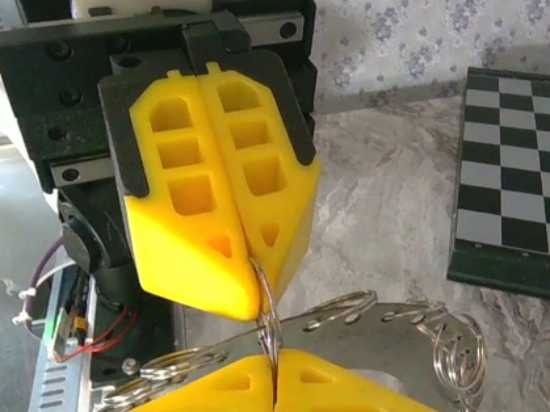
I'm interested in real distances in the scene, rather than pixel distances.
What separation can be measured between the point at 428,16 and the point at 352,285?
428 millimetres

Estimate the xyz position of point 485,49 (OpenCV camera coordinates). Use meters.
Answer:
(0.315, -0.236, 0.761)

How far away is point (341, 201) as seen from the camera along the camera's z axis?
1.904ft

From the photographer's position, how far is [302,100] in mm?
187

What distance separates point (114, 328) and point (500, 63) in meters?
0.68

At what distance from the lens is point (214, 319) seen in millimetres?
470

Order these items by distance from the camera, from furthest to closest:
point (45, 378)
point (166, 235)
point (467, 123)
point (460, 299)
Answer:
1. point (467, 123)
2. point (460, 299)
3. point (45, 378)
4. point (166, 235)

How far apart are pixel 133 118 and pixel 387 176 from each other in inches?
19.96

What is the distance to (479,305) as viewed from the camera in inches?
18.41

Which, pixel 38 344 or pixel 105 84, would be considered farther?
pixel 38 344

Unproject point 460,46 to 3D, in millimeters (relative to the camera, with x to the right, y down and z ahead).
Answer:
(274, -236, 751)

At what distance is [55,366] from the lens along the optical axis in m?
0.44

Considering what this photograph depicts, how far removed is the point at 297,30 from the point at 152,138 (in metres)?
0.08

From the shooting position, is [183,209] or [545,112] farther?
[545,112]

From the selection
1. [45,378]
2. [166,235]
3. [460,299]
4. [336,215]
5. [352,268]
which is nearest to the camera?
[166,235]

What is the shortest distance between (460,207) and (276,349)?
45.0cm

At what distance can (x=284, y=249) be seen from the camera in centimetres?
12.1

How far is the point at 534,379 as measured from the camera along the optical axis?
0.41 m

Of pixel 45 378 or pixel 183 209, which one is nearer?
pixel 183 209

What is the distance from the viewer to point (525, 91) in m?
0.66

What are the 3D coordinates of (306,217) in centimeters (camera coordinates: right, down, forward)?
(0.8, 0.3, 13.1)

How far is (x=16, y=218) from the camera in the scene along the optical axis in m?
0.58

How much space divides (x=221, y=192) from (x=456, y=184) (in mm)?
474
